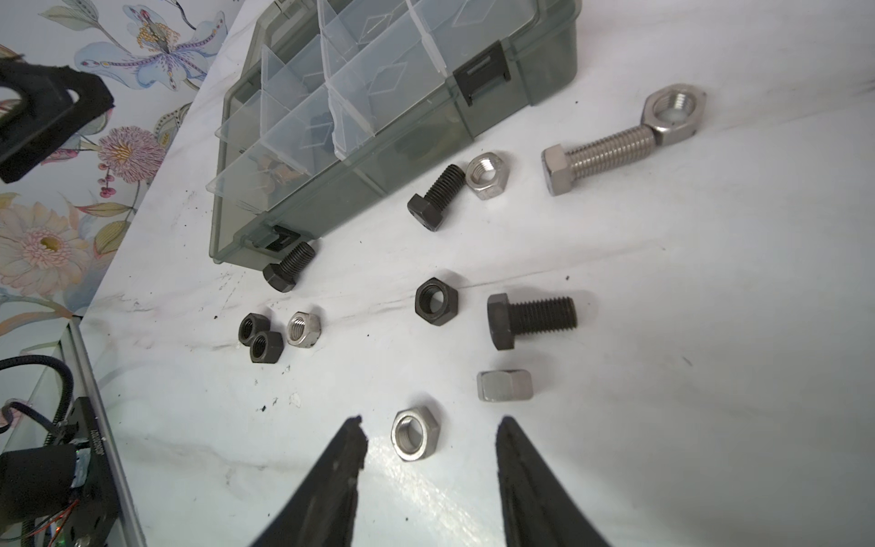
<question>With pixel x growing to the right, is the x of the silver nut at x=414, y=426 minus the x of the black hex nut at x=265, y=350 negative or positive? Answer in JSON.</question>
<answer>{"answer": "positive"}</answer>
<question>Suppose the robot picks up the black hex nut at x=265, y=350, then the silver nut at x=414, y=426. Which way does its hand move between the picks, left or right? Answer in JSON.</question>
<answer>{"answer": "right"}</answer>
